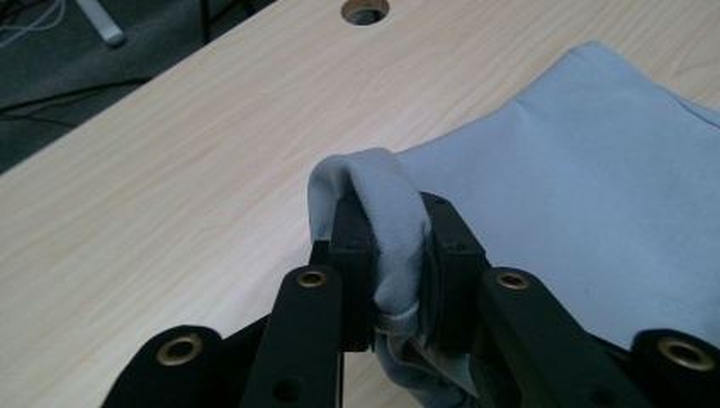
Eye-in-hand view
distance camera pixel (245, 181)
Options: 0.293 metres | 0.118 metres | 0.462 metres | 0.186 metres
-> 0.293 metres
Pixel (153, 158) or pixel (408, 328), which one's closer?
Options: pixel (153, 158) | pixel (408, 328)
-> pixel (408, 328)
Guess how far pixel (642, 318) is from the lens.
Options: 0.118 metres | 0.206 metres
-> 0.206 metres
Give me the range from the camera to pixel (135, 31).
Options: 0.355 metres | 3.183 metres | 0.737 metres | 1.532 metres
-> 1.532 metres
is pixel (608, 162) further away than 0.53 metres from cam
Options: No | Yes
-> No
